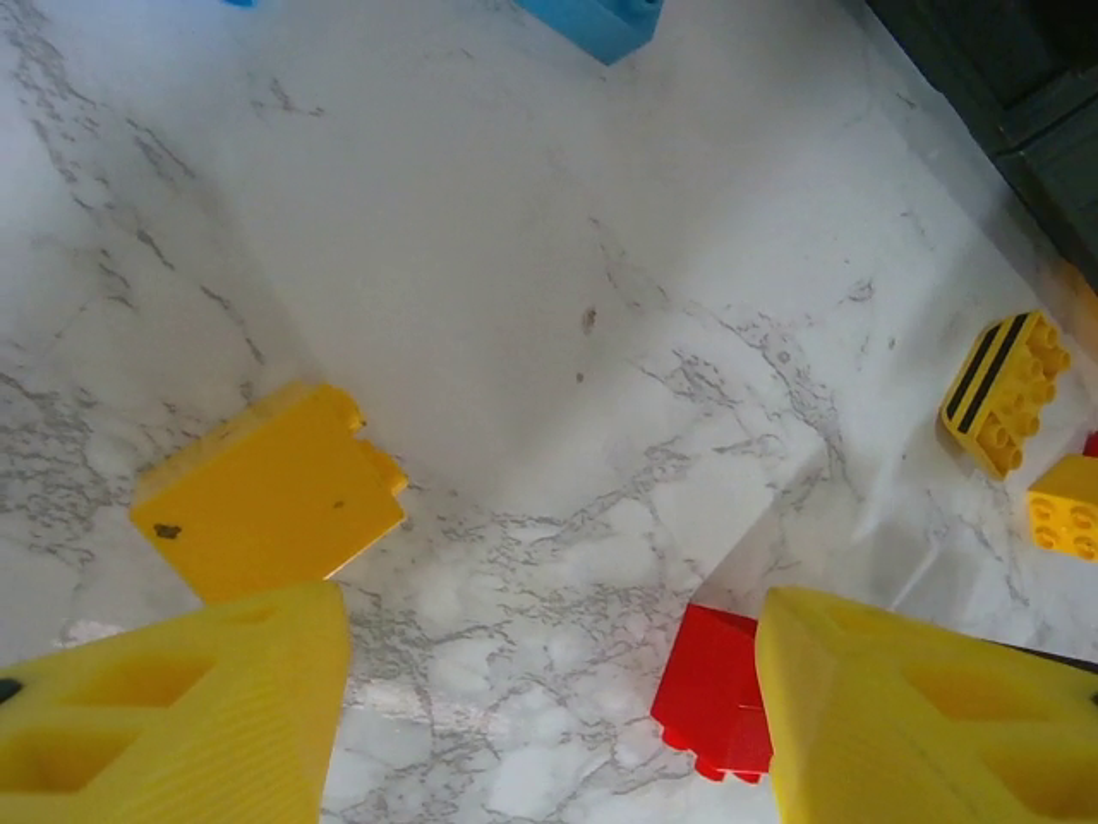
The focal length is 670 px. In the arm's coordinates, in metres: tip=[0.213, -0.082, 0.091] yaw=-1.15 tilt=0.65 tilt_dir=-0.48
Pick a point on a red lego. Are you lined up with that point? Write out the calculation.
Red lego: at (721, 696)
Going straight down, the gripper lands at: (384, 490)
Offset right in the image ≈ 0.090 m
Offset up in the image ≈ -0.068 m
Image right, in the arm's axes = (cos(yaw), sin(yaw)) = (cos(-1.15), sin(-1.15)) = (0.408, -0.913)
Image up, in the arm's axes = (-sin(yaw), cos(yaw)) = (0.913, 0.408)
Move = offset right × image right + offset up × image up = 0.090 × (0.408, -0.913) + (-0.068) × (0.913, 0.408) = (-0.025, -0.110) m
Target = tip + move = (0.213, -0.082) + (-0.025, -0.110) = (0.188, -0.192) m
Length of the move = √((-0.025)² + (-0.110)²) = 0.113 m
Lined up (within 0.02 m)? 0.113 ≥ 0.02, so no
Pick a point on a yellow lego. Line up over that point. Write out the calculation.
Yellow lego: at (266, 507)
Going straight down, the gripper lands at: (384, 490)
Offset right in the image ≈ -0.031 m
Offset up in the image ≈ 0.007 m (measured in the arm's xy plane; from this camera angle, the point appears below the landing spot)
Image right, in the arm's axes = (cos(yaw), sin(yaw)) = (cos(-1.15), sin(-1.15)) = (0.408, -0.913)
Image up, in the arm's axes = (-sin(yaw), cos(yaw)) = (0.913, 0.408)
Move = offset right × image right + offset up × image up = -0.031 × (0.408, -0.913) + 0.007 × (0.913, 0.408) = (-0.006, 0.031) m
Target = tip + move = (0.213, -0.082) + (-0.006, 0.031) = (0.207, -0.051) m
Length of the move = √((-0.006)² + 0.031²) = 0.032 m
Lined up already (within 0.02 m)? 0.032 ≥ 0.02, so no
